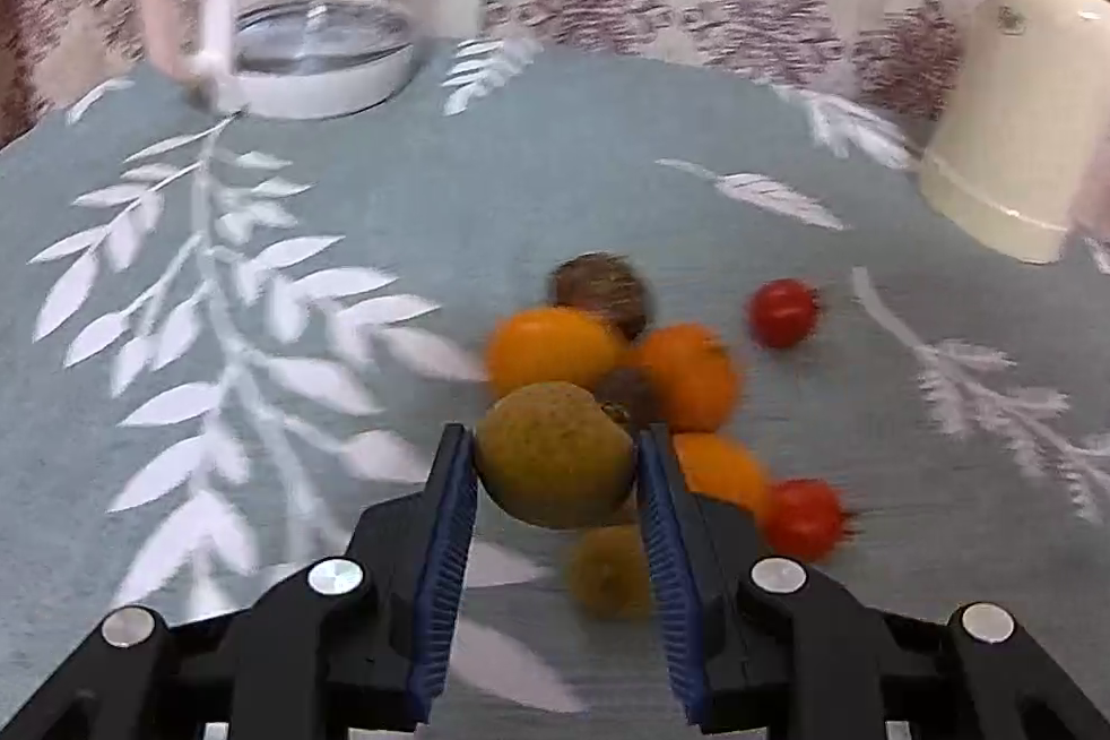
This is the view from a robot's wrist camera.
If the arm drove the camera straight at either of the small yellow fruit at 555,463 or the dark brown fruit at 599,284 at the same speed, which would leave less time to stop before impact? the small yellow fruit
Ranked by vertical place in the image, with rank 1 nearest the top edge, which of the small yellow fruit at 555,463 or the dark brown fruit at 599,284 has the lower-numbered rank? the dark brown fruit
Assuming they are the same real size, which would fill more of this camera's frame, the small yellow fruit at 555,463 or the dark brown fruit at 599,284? the small yellow fruit
